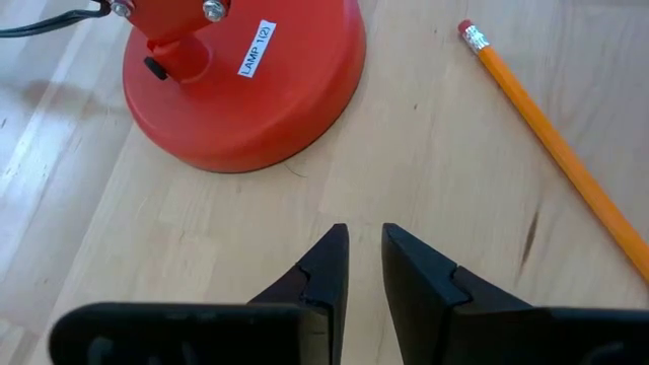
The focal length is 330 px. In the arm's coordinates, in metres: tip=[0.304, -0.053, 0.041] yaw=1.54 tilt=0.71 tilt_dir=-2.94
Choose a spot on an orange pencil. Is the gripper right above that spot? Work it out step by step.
Orange pencil: pixel (625, 234)
Going straight down, the gripper lands at: (369, 260)
Gap right in the picture ~ 0.104 m
Gap up in the picture ~ 0.006 m
Picture right, in the arm's axes = (cos(yaw), sin(yaw)) = (cos(1.54), sin(1.54)) = (0.031, 1.000)
Picture up, in the arm's axes = (-sin(yaw), cos(yaw)) = (-1.000, 0.031)
Move = gap right * picture right + gap up * picture up = 0.104 * (0.031, 1.000) + 0.006 * (-1.000, 0.031) = (-0.003, 0.104) m
Target = tip + move = (0.304, -0.053) + (-0.003, 0.104) = (0.301, 0.051) m
Distance to move = sqrt((-0.003)**2 + 0.104**2) = 0.104 m
Lined up (within 0.02 m)? 0.104 >= 0.02, so no
